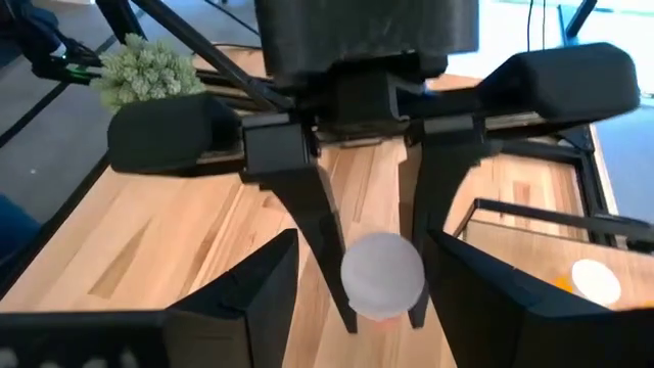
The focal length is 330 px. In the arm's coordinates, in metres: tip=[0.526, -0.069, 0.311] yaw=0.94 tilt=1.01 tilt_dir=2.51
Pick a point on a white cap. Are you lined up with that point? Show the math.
White cap: pixel (382, 272)
Where the gripper would land if lowered vertically: (365, 240)
Gap right in the picture ≈ 0.006 m
Gap up in the picture ≈ -0.009 m
Picture right, in the arm's axes = (cos(yaw), sin(yaw)) = (cos(0.94), sin(0.94)) = (0.590, 0.808)
Picture up, in the arm's axes = (-sin(yaw), cos(yaw)) = (-0.808, 0.590)
Move = gap right × picture right + gap up × picture up = 0.006 × (0.590, 0.808) + (-0.009) × (-0.808, 0.590) = (0.011, 0.000) m
Goal = tip + move = (0.526, -0.069) + (0.011, 0.000) = (0.537, -0.069) m
Distance to move = √(0.011² + 0.000²) = 0.011 m
Lined up (within 0.02 m)? 0.011 < 0.02, so yes
